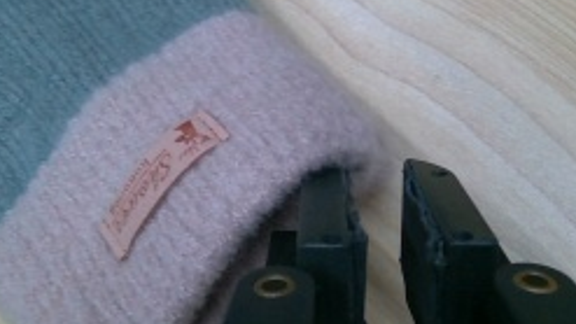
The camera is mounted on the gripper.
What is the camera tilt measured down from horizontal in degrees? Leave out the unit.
70

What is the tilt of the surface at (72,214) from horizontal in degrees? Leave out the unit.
13

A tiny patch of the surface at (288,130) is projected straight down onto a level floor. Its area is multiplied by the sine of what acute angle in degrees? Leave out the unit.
72

